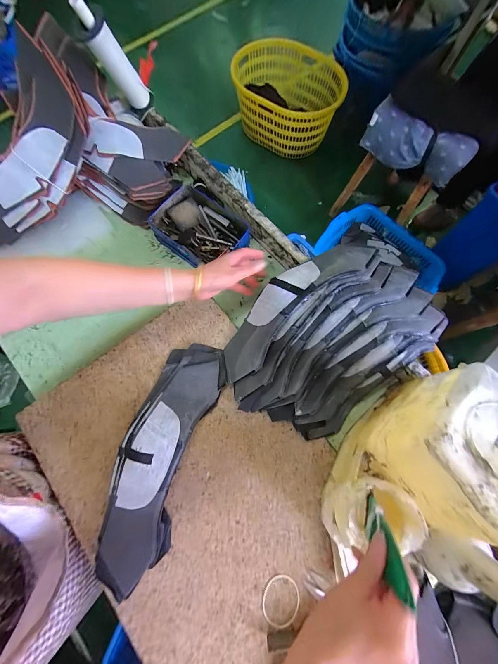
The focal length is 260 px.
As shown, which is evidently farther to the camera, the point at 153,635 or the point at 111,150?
the point at 111,150

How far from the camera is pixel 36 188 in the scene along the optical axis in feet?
1.494

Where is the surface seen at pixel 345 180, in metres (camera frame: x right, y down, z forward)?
(0.493, -0.779, 1.327)

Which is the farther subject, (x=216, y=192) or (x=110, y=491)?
(x=216, y=192)

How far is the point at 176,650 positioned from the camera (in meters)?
0.353

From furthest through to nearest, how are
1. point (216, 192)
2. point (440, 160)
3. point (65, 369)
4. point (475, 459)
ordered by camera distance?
point (440, 160) → point (216, 192) → point (65, 369) → point (475, 459)

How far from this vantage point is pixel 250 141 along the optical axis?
154.8cm

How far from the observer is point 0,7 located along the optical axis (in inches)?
41.86

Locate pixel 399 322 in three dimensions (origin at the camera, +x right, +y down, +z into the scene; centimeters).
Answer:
(23.9, -1.5, 41.1)

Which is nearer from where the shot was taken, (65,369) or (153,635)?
(153,635)

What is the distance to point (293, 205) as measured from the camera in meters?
1.424

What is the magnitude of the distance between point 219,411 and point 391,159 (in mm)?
1196

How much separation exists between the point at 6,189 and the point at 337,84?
1.796 meters

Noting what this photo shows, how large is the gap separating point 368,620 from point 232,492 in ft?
0.745

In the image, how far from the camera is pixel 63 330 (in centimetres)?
49.9

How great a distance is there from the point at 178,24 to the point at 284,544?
2.553 m

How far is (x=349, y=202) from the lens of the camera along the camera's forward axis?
4.774 ft

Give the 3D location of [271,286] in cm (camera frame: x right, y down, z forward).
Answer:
(3.7, -7.5, 42.5)

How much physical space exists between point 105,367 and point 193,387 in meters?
0.166

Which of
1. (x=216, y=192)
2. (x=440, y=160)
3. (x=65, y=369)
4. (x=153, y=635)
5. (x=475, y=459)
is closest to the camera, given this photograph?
(x=475, y=459)

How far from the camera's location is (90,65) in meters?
0.473

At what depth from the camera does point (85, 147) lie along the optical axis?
474 millimetres

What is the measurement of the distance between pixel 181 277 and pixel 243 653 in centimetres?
52.4
